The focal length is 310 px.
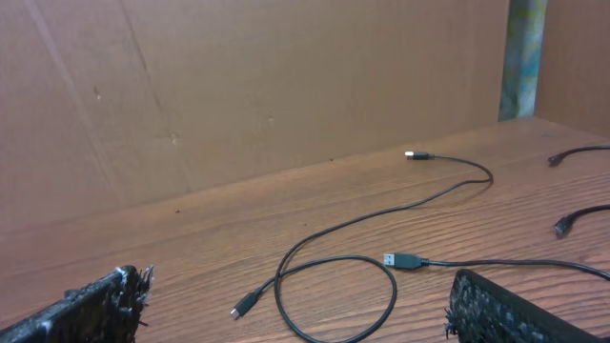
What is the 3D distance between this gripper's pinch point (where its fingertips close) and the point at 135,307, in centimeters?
4.8

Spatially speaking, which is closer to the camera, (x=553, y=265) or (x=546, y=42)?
(x=553, y=265)

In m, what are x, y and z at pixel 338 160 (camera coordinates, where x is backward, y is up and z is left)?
(-0.632, 0.019, -0.074)

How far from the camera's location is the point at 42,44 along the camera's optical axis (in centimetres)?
51.5

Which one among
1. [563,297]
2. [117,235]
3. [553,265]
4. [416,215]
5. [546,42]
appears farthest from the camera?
[546,42]

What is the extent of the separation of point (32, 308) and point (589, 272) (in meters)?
0.638

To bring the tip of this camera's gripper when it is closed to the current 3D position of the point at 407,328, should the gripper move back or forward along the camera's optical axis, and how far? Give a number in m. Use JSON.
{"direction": "forward", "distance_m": 0.180}

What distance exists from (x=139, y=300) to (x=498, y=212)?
421 mm

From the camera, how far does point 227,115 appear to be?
59.1cm

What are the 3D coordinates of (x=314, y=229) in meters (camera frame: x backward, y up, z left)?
(-0.437, -0.083, -0.016)

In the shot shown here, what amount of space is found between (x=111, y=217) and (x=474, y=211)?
0.633 m

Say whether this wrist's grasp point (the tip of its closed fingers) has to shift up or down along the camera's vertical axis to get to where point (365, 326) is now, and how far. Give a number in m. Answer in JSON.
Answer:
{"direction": "down", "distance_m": 0.110}

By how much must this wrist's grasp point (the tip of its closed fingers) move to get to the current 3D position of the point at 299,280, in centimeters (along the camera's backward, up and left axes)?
(-25.8, -9.1, 0.3)

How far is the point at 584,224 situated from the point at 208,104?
1.894ft

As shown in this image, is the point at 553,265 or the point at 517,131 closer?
the point at 553,265

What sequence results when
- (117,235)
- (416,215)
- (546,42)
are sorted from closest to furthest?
(416,215) < (117,235) < (546,42)

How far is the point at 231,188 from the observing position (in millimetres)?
615

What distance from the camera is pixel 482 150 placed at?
551 millimetres

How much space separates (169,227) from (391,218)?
36.4cm

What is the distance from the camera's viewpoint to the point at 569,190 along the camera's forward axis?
1.316 ft

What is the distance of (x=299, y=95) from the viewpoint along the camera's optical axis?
592 mm

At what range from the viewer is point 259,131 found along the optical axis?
2.001ft

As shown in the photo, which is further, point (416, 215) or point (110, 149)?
point (110, 149)

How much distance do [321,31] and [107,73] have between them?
1.272 ft

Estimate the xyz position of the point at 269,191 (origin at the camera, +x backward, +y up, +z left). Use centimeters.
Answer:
(-56.9, -4.0, 6.1)

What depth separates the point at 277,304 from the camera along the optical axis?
12.78 inches

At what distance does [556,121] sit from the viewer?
595mm
